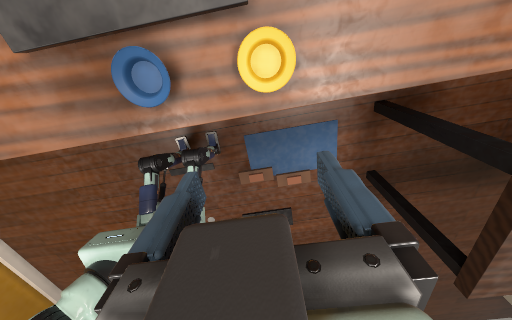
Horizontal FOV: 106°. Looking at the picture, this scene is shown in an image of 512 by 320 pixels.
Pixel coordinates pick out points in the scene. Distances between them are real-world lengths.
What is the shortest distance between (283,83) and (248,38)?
0.09 m

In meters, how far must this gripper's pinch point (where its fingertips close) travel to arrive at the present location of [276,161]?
1.19

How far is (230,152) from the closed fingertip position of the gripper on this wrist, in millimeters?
1175

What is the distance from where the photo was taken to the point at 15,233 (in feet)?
5.45

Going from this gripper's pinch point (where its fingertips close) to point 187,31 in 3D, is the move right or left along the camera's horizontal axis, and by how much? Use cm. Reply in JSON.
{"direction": "left", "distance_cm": 11.8}

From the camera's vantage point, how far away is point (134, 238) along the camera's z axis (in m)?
0.60

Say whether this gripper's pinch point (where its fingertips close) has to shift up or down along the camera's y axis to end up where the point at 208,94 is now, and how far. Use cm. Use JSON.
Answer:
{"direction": "up", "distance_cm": 14.1}

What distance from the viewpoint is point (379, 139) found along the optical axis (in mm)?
1286

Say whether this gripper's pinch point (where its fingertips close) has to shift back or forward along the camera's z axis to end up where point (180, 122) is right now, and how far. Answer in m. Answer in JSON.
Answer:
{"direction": "forward", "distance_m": 0.247}

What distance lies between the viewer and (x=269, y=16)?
321 mm

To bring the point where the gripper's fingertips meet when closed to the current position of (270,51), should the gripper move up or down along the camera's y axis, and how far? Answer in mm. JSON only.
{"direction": "up", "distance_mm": 204}

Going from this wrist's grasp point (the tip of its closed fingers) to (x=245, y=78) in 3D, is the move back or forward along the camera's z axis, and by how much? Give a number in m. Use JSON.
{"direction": "forward", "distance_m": 0.185}

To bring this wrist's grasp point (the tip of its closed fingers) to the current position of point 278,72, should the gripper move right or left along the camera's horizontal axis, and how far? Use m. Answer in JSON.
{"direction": "right", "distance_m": 0.040}

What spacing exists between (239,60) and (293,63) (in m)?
0.09

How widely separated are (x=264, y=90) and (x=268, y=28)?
3.70 inches

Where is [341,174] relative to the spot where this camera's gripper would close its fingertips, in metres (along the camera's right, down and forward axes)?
(0.049, -0.005, -0.043)

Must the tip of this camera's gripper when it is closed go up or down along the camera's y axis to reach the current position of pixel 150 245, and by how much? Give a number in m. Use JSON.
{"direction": "down", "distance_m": 0.028}

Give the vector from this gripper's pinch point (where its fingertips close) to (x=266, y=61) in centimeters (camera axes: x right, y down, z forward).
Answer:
(1.7, -19.1, 19.1)

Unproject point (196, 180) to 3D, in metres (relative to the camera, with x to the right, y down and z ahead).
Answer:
(-0.046, 0.016, 0.150)

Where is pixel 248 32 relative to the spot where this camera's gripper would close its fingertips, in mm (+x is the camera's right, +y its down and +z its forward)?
(-14, -232, 174)
